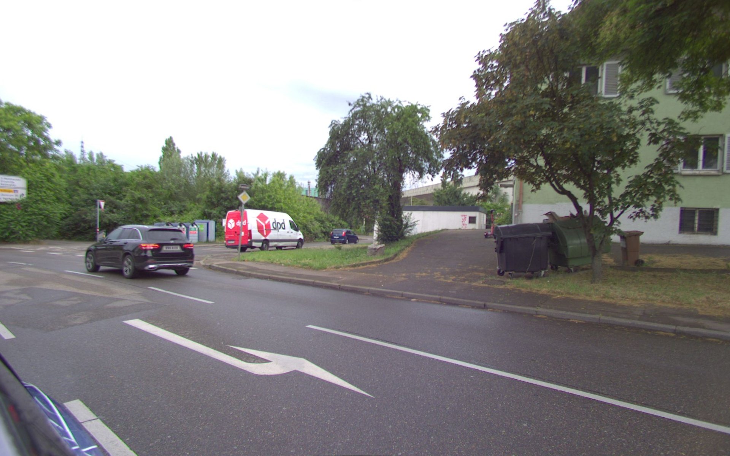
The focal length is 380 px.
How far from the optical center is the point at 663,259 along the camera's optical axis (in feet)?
35.6

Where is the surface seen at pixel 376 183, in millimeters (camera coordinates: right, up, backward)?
(744, 1831, -16436)

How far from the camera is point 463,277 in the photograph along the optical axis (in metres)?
10.8

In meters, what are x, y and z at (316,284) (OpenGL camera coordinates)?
(-1.23, -1.59, -10.77)

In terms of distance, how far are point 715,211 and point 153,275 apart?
68.1ft

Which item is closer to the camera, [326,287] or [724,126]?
[326,287]

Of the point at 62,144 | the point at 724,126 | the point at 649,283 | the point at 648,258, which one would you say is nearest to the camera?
the point at 649,283

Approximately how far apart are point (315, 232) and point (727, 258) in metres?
38.4

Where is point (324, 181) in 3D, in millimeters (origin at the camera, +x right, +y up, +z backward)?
(-1623, 2051, -17745)

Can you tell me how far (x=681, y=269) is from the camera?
9.23m

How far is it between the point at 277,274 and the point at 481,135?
7516 millimetres

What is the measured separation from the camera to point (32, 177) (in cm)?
3421

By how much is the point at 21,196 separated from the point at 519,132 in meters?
34.0

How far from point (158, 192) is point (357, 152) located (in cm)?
3228

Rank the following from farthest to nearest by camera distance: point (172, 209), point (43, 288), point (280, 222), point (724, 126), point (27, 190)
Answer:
point (172, 209)
point (27, 190)
point (280, 222)
point (724, 126)
point (43, 288)

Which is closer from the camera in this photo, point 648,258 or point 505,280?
point 505,280

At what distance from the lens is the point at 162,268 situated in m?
10.6

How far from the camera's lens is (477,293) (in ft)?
28.6

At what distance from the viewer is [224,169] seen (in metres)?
43.2

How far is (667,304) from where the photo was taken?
722 cm

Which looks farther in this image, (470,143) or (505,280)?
(505,280)

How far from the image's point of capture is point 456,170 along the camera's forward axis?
8660 mm

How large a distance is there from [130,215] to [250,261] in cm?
2597
